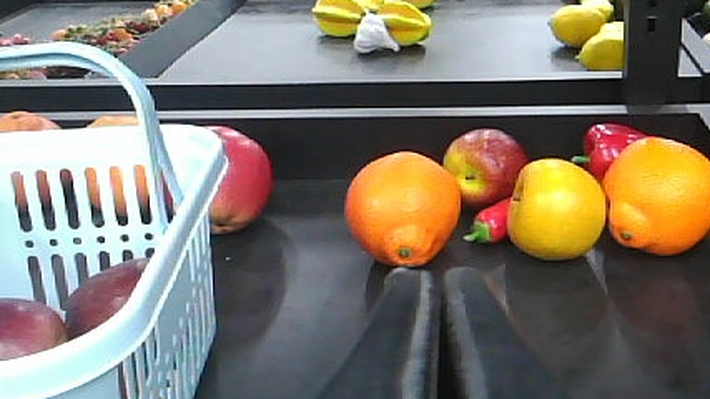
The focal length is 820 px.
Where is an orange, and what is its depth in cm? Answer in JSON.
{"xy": [403, 206], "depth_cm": 65.3}
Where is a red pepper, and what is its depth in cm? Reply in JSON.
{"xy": [489, 226], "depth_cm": 70.3}
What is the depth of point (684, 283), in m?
0.65
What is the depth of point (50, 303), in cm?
60.0
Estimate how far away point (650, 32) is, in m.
0.81
